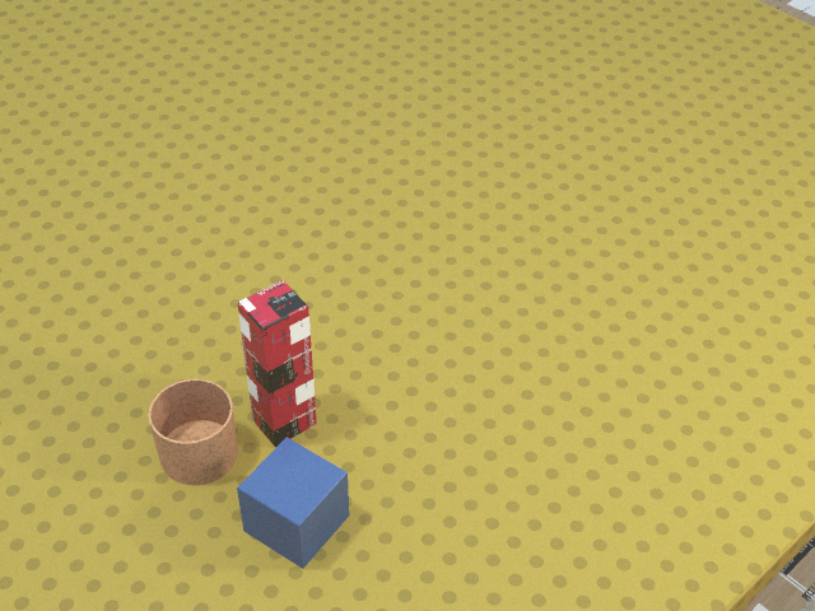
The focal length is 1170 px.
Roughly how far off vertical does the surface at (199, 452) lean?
1 degree
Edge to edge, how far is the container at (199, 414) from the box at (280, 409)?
15 mm
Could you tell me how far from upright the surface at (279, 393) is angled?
0 degrees
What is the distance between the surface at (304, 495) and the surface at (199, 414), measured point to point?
108 mm
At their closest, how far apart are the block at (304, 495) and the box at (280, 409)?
26 mm
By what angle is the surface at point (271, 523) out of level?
90 degrees
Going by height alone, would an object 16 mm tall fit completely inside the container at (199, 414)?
yes
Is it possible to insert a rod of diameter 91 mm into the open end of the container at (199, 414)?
no
